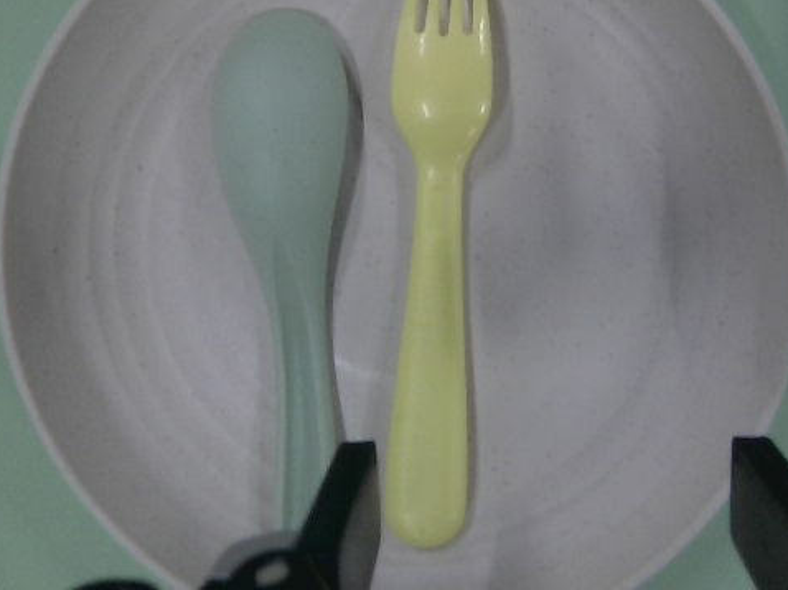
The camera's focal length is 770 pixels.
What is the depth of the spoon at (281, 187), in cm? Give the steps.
True span ≈ 14.2 cm
Endpoints: (281, 9), (281, 519)
Apparent span = 519 − 9 = 510 px
Depth = focal length × true span / apparent span = 770 × 14.2 / 510 = 21.4 cm
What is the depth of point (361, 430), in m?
0.217
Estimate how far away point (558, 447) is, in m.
0.214
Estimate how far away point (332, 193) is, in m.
0.211
